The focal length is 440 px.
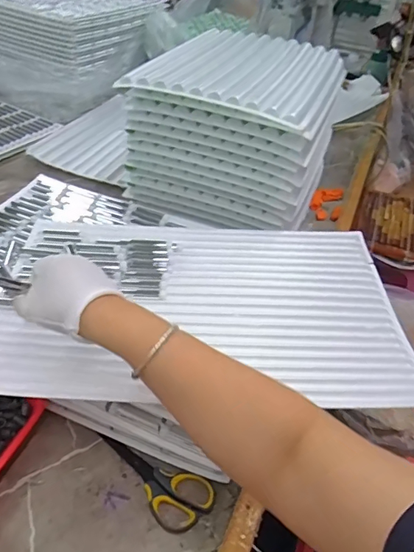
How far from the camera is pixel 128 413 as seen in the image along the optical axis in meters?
0.50

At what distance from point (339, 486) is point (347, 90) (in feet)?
5.51

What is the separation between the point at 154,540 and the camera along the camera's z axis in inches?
17.87

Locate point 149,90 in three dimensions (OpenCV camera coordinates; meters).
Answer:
(-0.088, -0.284, 0.676)

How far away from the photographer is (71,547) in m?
0.44

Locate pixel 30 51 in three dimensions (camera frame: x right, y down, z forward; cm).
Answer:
(-46.7, -59.6, 116.6)

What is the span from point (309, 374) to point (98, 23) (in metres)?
1.14

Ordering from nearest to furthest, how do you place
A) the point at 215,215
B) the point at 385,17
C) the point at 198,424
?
the point at 198,424
the point at 215,215
the point at 385,17

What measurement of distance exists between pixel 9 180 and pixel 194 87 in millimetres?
509

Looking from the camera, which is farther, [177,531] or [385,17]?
[385,17]

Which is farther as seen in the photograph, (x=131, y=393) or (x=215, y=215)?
(x=215, y=215)

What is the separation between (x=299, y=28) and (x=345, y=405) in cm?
87.2

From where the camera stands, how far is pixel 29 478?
48.4 centimetres

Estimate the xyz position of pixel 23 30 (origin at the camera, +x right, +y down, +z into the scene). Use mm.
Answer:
(-483, -648, 1161)

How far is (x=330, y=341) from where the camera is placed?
1.738ft

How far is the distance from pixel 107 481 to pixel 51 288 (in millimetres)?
236

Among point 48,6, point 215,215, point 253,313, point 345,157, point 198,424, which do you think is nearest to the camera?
point 198,424

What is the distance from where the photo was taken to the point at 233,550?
0.43m

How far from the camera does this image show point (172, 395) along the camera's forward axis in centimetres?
37.7

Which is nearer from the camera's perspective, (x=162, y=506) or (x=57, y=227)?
(x=162, y=506)

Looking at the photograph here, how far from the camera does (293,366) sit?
498mm

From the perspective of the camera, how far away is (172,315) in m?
0.55

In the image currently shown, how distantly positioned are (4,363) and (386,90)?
5.304ft
